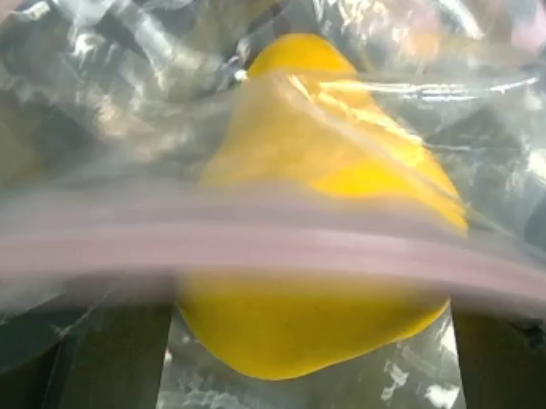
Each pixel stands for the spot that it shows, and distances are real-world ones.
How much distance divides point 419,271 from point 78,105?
10.0cm

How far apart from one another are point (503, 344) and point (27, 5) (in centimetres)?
14.1

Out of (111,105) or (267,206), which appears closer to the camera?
(267,206)

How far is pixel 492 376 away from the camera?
0.367 ft

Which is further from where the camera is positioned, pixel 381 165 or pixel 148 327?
pixel 381 165

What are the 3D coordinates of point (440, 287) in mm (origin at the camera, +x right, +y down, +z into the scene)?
(39, 19, 142)

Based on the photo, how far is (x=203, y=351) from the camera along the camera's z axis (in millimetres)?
190

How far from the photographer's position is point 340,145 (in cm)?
15.0

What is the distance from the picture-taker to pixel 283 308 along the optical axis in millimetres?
140

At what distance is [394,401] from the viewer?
21.5 centimetres

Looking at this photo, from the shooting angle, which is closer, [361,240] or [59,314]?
[59,314]

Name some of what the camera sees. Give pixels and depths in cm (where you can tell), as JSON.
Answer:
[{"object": "fake food", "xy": [289, 330], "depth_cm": 14.1}, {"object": "pinkish-red zip strip", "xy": [289, 235]}]

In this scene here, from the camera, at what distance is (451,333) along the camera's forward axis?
0.723 ft

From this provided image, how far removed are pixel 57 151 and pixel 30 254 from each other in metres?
0.028

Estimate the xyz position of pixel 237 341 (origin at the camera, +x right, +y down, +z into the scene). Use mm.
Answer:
(-8, 32, 145)

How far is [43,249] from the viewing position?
0.544 feet

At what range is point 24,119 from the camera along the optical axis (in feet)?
0.553

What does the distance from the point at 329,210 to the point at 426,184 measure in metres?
0.026
